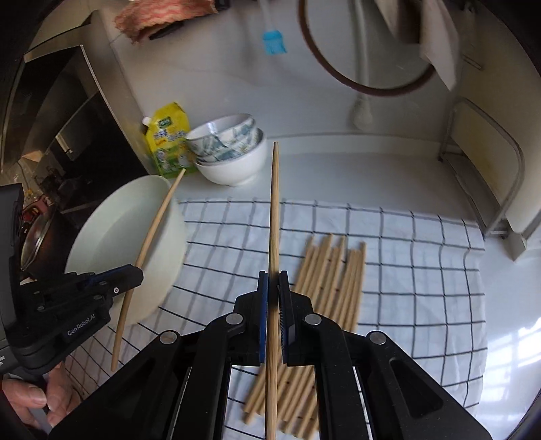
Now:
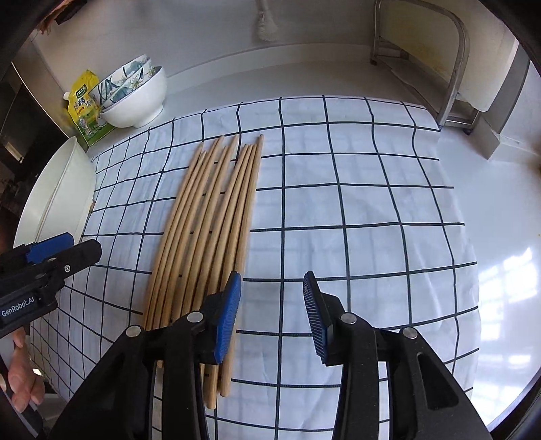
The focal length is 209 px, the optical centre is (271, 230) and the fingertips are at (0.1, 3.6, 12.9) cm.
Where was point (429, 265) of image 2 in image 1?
[458, 351]
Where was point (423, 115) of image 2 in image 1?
[476, 236]
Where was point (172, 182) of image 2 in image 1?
[287, 268]
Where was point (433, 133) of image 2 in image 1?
[480, 252]
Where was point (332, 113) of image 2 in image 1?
[417, 232]
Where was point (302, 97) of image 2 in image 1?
[397, 214]
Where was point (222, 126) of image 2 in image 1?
[333, 225]
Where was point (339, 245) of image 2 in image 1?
[410, 338]
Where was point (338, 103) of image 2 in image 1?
[422, 223]
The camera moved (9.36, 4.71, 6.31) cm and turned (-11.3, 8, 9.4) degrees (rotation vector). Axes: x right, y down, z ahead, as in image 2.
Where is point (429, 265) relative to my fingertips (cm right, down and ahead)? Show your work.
In image 1: (458, 351)
Lens distortion: too large to triangulate
Depth by eye ≈ 12.5 cm
Right of the camera ≈ 12.2 cm
Down from the camera ≈ 2.7 cm
Offset = (right, down, depth) − fingertips = (12.2, 2.7, 12.5) − (0.1, 3.6, 12.9) = (12.1, -0.9, -0.4) cm
Between the fingers? no
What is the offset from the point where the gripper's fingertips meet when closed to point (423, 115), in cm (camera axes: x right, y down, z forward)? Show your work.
In image 1: (476, 236)
Lens distortion: too large to triangulate
Depth by eye ≈ 15.5 cm
Right of the camera ≈ 16.6 cm
Down from the camera ≈ -12.5 cm
Offset = (right, down, depth) − fingertips = (16.6, -12.5, 15.5) − (0.1, 3.6, 12.9) = (16.5, -16.1, 2.6) cm
Between the fingers? no
